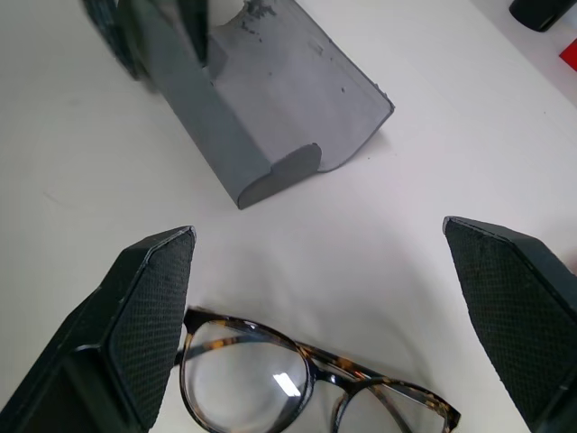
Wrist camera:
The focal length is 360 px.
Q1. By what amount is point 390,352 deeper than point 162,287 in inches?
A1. approx. 3.8 inches

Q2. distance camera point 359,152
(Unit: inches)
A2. approx. 9.5 inches

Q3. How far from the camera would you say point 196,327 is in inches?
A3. approx. 6.2 inches

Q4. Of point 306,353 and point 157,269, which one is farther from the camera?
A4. point 306,353

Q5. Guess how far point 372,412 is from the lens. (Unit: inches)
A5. approx. 6.2 inches

